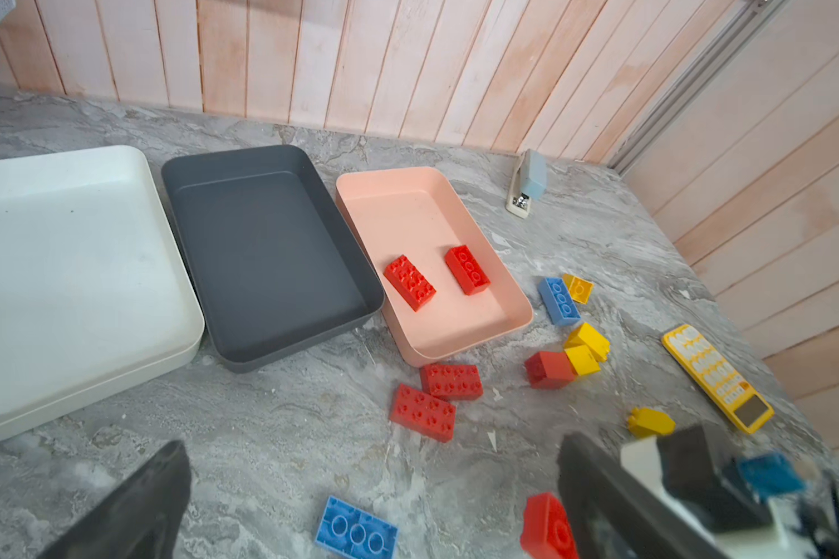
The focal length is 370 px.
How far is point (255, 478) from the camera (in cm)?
32.3
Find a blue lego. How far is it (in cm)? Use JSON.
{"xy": [565, 315], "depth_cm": 51.5}
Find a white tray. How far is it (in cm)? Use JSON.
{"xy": [64, 313], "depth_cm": 35.8}
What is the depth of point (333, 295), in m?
0.45
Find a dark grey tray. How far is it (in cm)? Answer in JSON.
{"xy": [286, 283], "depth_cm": 44.2}
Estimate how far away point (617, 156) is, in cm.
89.3
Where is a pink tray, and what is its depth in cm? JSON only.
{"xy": [402, 207], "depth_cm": 57.7}
